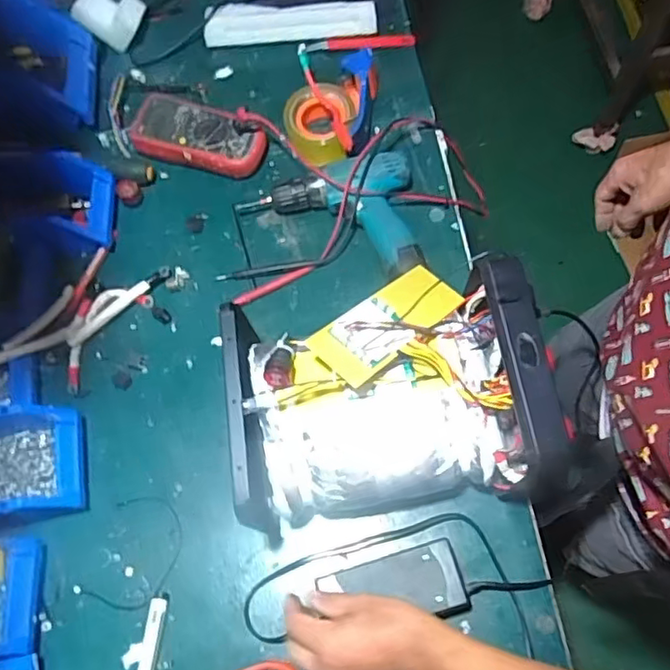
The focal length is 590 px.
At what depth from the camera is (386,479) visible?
58.3 centimetres

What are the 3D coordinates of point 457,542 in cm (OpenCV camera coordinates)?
(13.9, 23.5, 63.5)

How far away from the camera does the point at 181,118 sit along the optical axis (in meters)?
0.862

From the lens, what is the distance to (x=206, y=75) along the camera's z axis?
3.131 ft

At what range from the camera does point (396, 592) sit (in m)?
0.581

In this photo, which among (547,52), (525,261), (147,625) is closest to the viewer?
(147,625)

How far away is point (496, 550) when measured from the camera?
0.630m

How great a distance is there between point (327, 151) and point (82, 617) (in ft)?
2.094

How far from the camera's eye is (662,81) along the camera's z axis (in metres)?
1.885

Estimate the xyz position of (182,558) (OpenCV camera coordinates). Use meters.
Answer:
(-0.169, 0.252, 0.654)

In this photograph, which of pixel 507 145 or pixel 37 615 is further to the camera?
pixel 507 145

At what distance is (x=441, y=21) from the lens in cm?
214.4

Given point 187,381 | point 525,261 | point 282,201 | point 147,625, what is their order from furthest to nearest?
1. point 525,261
2. point 282,201
3. point 187,381
4. point 147,625

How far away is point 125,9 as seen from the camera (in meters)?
0.947

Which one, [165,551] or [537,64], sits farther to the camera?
[537,64]

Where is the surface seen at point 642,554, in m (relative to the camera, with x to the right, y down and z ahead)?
(0.315, 0.224, 0.560)

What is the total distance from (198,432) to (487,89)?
1.917m

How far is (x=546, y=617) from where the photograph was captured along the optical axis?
0.592m

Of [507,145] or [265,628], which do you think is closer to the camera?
[265,628]

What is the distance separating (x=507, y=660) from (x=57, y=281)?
67.5cm

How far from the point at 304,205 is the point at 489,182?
1068 mm

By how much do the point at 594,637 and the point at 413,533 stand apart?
3.025 feet

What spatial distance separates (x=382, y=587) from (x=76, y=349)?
468 millimetres
